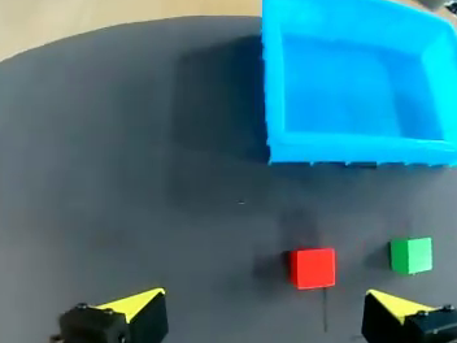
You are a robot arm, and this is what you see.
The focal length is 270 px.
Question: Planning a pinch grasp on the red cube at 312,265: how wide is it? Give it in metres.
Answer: About 0.033 m

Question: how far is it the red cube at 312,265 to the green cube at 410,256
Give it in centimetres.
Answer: About 9.1 cm

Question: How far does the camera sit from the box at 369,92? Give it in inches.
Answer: About 10.3 in

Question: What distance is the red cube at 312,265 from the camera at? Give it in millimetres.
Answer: About 200 mm

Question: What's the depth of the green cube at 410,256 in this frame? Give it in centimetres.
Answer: About 20.8 cm

